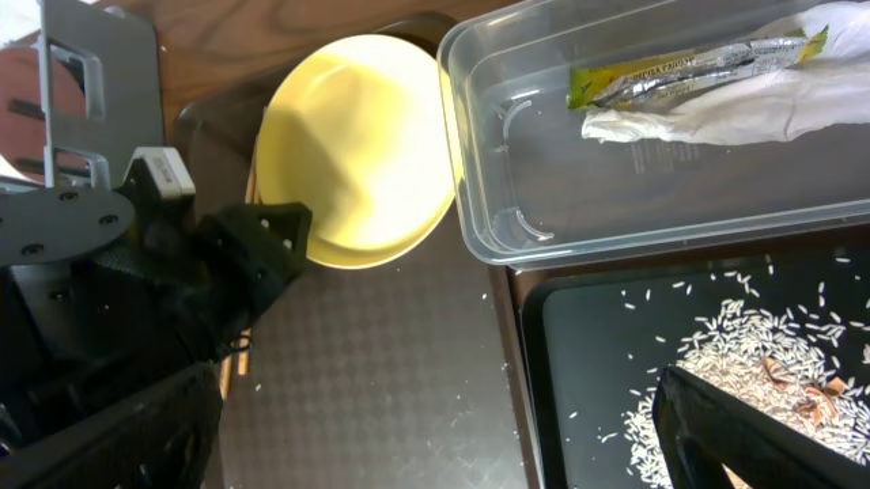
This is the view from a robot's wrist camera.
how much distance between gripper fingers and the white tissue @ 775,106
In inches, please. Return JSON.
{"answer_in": 11.1}
